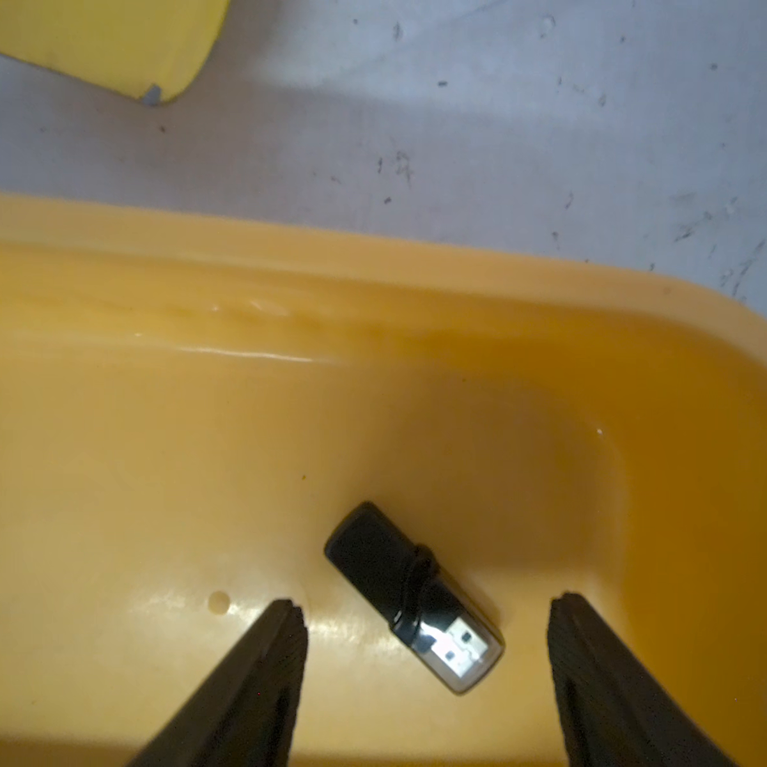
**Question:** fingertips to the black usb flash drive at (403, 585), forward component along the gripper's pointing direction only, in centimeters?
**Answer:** 1.5

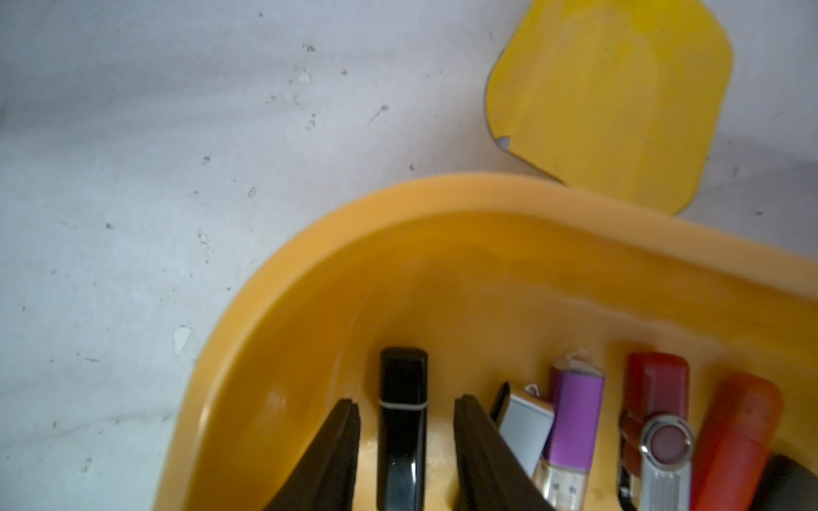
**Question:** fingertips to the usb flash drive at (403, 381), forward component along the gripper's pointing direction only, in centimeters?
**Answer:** 0.7

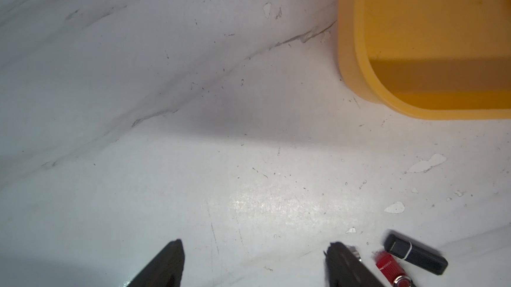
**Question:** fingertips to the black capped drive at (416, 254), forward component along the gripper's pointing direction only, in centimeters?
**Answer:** 5.8

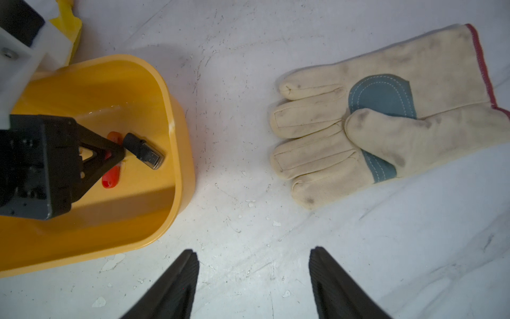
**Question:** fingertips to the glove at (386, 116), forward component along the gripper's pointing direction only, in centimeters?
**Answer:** 12.7

